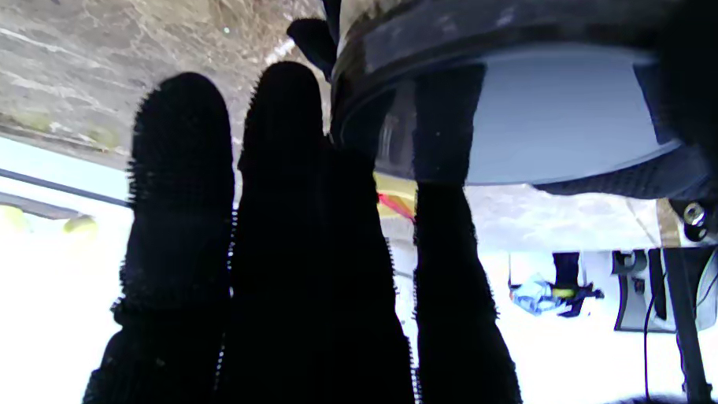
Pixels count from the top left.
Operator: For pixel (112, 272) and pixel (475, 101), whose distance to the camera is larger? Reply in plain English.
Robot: Comparing how far pixel (112, 272) and pixel (475, 101) are from the camera, the farther is pixel (112, 272).
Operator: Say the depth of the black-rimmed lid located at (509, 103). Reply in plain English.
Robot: Relative to the camera, the black-rimmed lid located at (509, 103) sits at a depth of 9.3 cm.
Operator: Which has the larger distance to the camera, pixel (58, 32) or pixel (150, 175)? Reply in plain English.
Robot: Of the two, pixel (58, 32) and pixel (150, 175), the farther is pixel (58, 32).
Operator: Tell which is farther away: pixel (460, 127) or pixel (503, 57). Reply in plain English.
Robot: Of the two, pixel (460, 127) and pixel (503, 57), the farther is pixel (460, 127).
